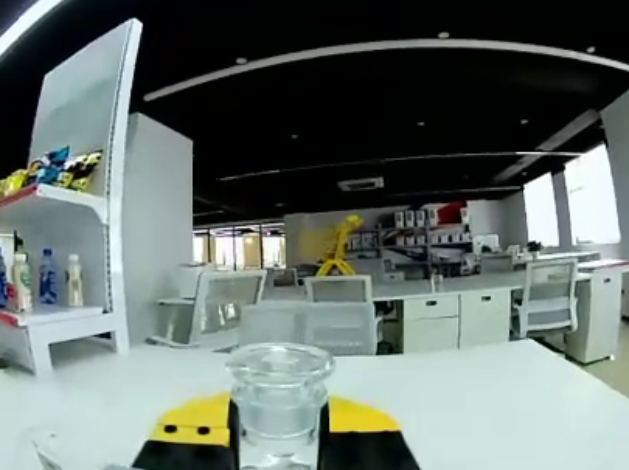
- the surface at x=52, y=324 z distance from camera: 68 cm
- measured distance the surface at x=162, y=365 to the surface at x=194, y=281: 191 cm
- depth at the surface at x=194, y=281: 267 cm
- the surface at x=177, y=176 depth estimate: 342 cm
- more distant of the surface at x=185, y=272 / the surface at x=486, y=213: The surface at x=486, y=213
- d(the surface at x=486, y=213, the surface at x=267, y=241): 371 cm
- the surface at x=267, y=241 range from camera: 501 cm
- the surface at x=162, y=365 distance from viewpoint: 84 cm
